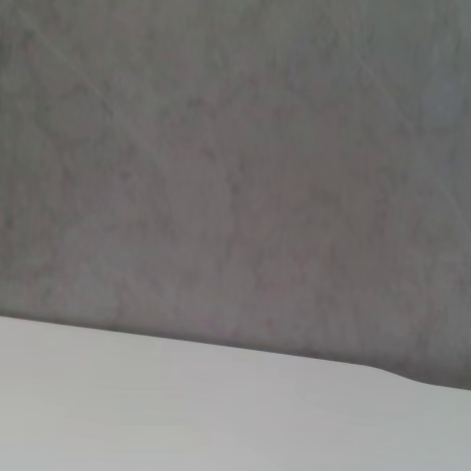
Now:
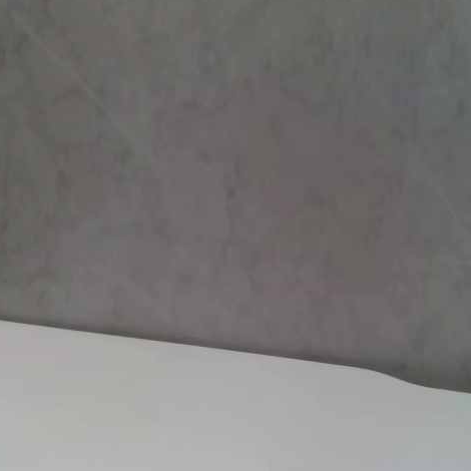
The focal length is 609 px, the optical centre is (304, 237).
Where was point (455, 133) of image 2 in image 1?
[459, 131]
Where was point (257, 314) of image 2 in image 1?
[260, 311]
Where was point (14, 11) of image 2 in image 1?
[19, 8]
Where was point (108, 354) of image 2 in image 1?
[113, 350]
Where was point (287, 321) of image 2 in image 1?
[290, 318]
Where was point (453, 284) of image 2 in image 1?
[456, 281]
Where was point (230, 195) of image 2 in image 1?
[235, 193]
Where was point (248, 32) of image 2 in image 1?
[252, 29]
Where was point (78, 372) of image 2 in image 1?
[83, 368]
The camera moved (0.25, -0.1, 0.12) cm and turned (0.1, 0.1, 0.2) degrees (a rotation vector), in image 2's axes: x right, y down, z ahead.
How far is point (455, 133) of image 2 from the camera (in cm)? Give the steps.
Match in image 1: (459, 131)
Lens distortion: small
Without the rotation = (459, 131) rotated by (-0.1, -0.1, -0.2) degrees = (457, 132)
Disparity in x = 457 - 455 = 2 px, too small to triangulate
Depth by eye ≈ 54.4 cm
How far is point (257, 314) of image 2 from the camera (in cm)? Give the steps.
Match in image 1: (260, 311)
Lens distortion: small
Without the rotation = (260, 311) rotated by (-0.1, -0.1, -0.2) degrees = (259, 312)
Disparity in x = 259 - 257 = 2 px, too small to triangulate
Depth by eye ≈ 57.7 cm
